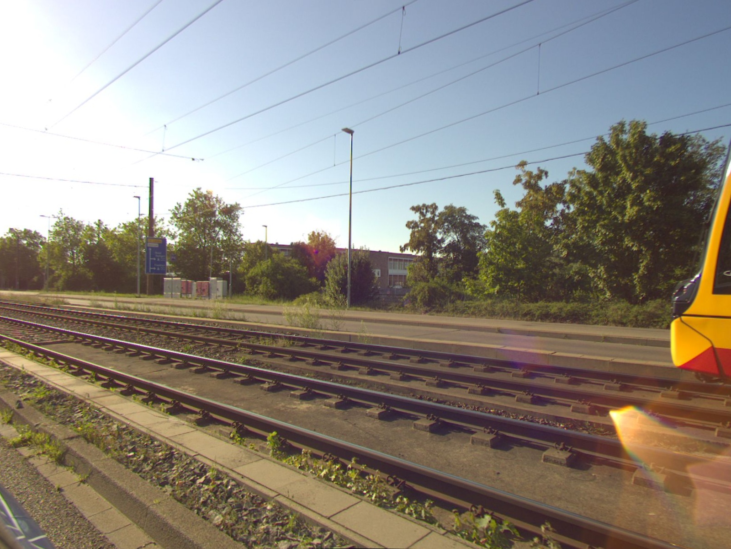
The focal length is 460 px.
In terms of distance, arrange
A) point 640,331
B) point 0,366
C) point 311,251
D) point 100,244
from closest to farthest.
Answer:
1. point 0,366
2. point 640,331
3. point 311,251
4. point 100,244

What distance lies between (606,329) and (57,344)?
50.6 feet

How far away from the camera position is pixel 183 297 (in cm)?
3714

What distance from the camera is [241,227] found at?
63256 mm

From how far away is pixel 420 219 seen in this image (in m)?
44.6

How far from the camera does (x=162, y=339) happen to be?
1233 cm

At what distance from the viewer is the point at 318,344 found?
421 inches

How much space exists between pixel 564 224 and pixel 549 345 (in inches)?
719

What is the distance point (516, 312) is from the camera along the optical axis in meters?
16.5

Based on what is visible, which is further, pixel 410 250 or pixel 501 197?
pixel 410 250

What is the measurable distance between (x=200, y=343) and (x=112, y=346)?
1.94 meters

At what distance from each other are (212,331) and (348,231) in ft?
32.9

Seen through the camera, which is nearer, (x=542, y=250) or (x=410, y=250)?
(x=542, y=250)

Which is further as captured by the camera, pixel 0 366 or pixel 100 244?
pixel 100 244

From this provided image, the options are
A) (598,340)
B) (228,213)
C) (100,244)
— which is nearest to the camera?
(598,340)

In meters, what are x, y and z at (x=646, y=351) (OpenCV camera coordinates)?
(6.49, 1.73, 10.61)

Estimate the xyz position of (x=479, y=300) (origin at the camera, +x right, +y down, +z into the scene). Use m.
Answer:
(4.63, 1.04, 18.69)

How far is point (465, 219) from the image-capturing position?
4364cm

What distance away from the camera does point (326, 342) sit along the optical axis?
10475 mm

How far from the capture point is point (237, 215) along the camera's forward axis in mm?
61683

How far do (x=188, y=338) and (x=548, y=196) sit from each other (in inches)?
932

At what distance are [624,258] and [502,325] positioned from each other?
4.43 meters

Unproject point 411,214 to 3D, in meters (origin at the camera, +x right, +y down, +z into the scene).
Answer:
(4.49, -5.72, 44.57)
